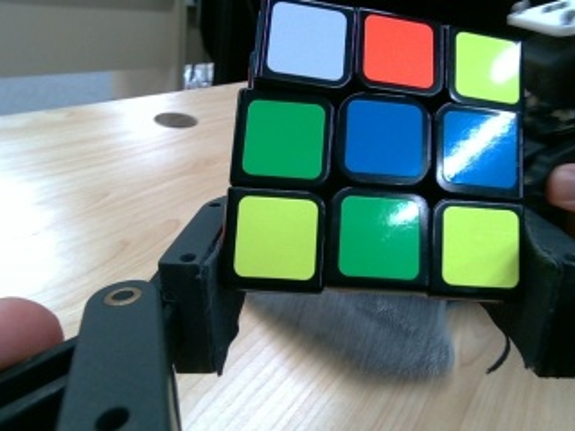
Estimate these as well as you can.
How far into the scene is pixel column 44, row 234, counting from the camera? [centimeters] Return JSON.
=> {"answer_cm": 27}
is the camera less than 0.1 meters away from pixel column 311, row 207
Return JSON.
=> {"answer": true}
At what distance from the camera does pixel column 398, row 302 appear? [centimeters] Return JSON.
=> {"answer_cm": 26}
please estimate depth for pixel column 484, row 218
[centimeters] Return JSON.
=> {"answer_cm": 8}
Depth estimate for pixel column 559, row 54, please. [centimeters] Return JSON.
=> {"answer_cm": 18}
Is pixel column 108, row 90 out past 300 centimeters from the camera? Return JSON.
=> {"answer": false}
